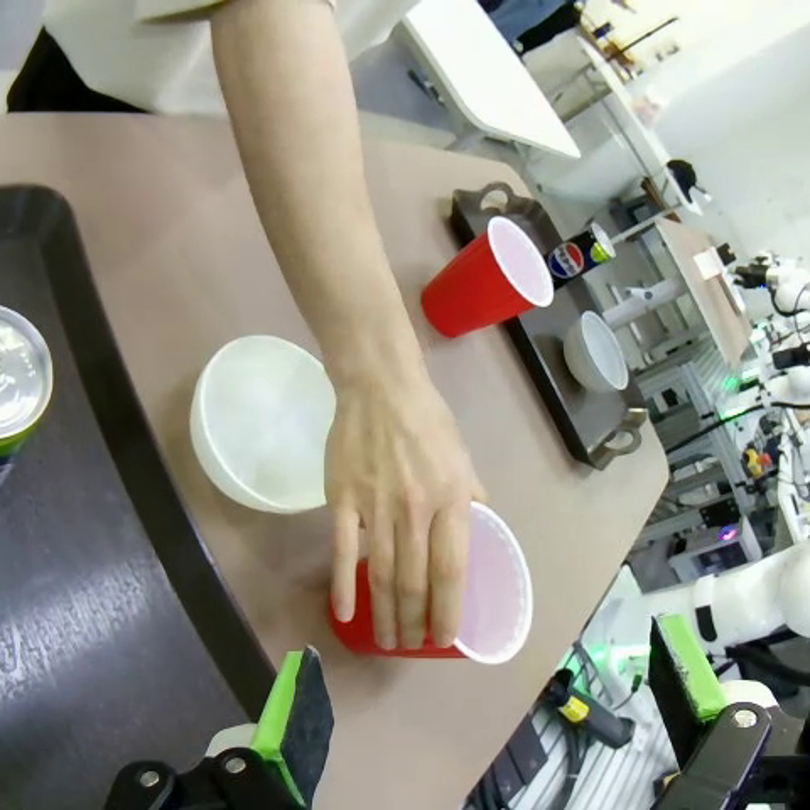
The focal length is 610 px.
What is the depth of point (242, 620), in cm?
30.2
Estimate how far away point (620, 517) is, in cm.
76.7
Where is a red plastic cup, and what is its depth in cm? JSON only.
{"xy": [495, 282], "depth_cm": 53.9}
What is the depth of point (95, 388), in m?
0.307
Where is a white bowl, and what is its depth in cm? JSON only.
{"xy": [262, 412], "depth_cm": 36.1}
